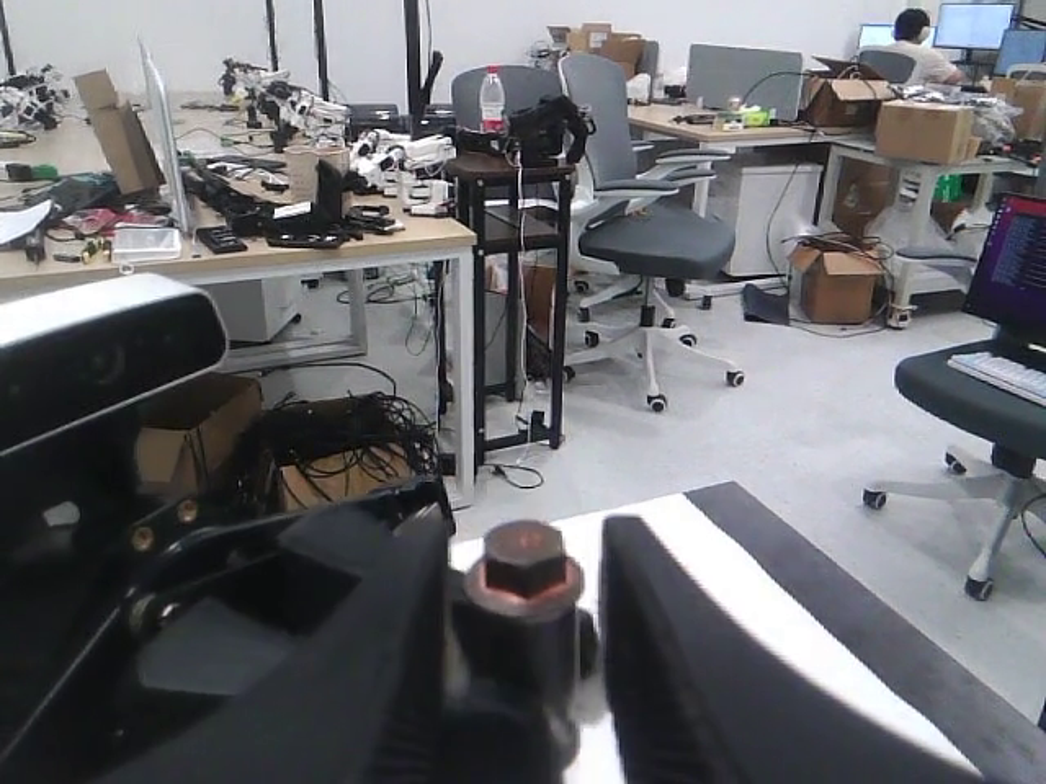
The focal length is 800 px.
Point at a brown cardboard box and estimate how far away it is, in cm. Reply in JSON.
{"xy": [840, 278], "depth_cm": 316.5}
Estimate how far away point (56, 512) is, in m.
0.19
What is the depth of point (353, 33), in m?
3.84
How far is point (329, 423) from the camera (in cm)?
205.2
